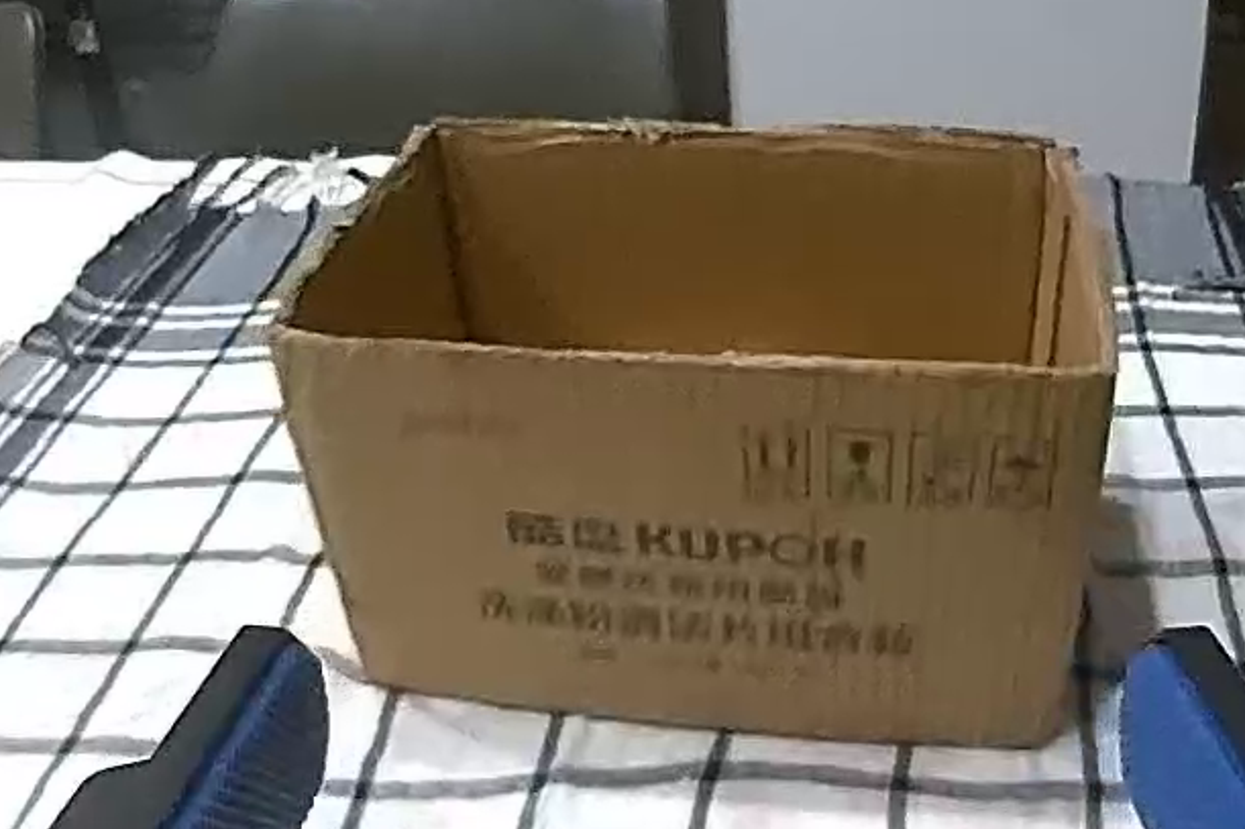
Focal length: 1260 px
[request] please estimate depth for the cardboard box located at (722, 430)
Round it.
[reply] 0.33 m
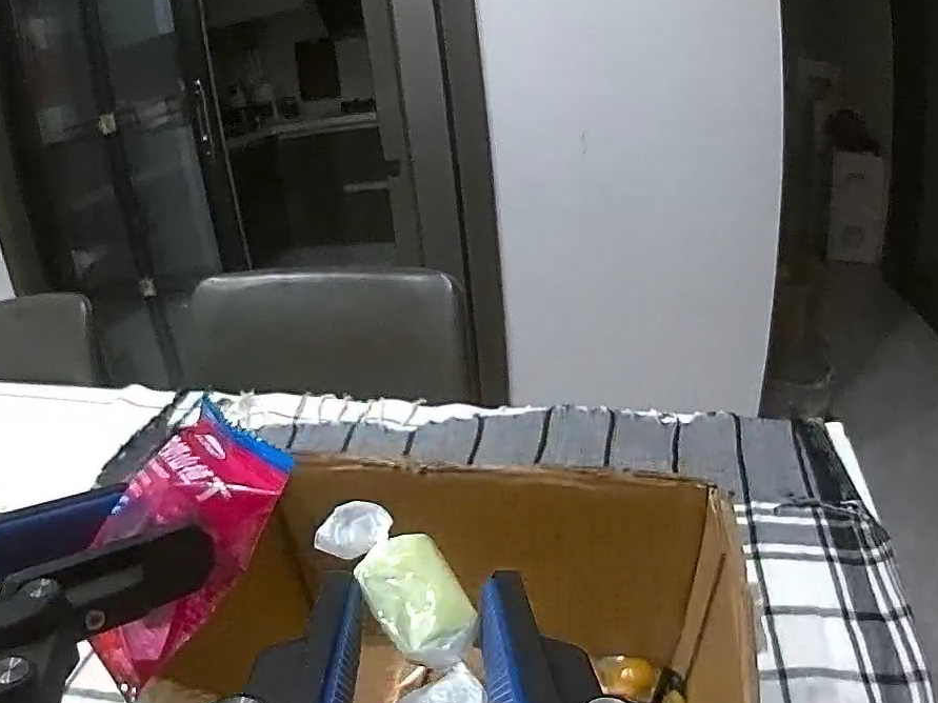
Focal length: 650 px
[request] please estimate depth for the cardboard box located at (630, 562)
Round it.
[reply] 0.31 m
